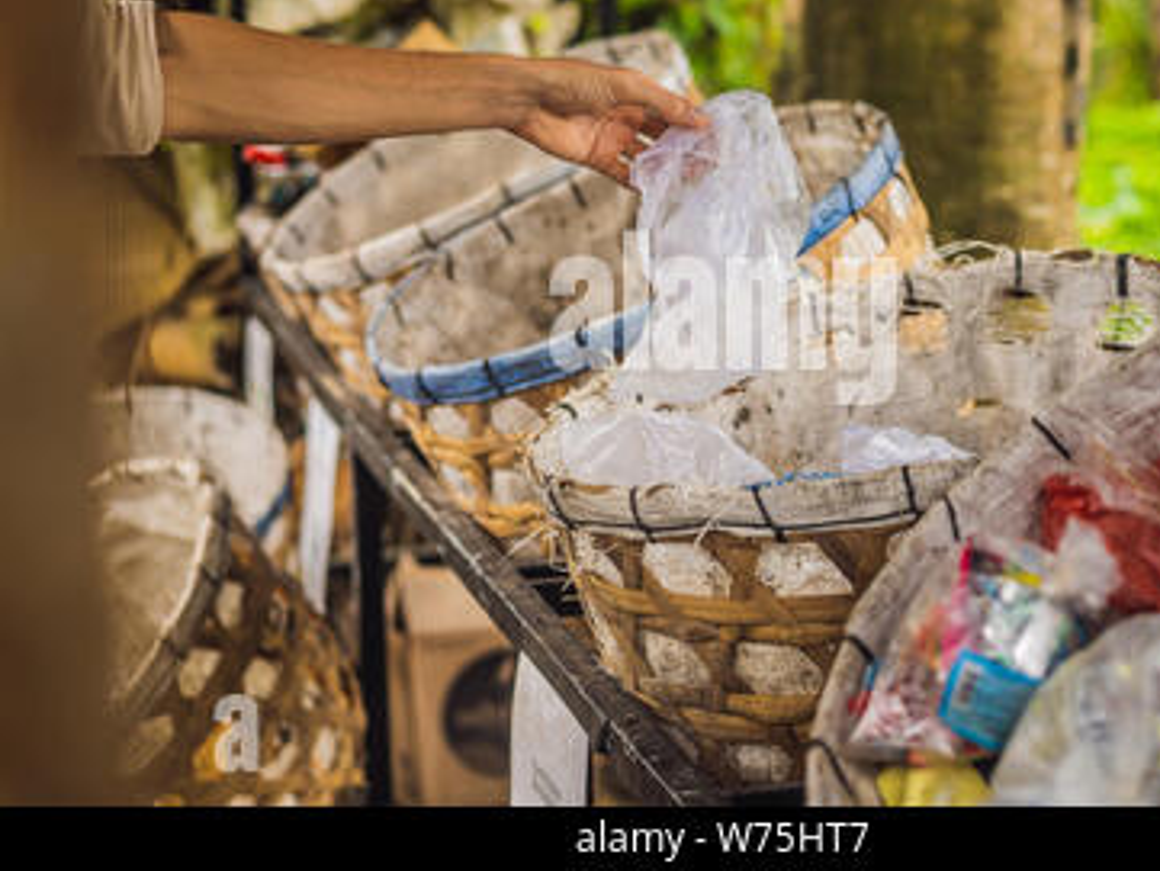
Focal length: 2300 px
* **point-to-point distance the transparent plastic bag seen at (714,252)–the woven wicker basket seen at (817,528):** 1.4 feet
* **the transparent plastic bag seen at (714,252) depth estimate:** 6.4 feet
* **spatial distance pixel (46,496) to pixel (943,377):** 3.0 feet
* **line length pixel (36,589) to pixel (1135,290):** 3.2 feet
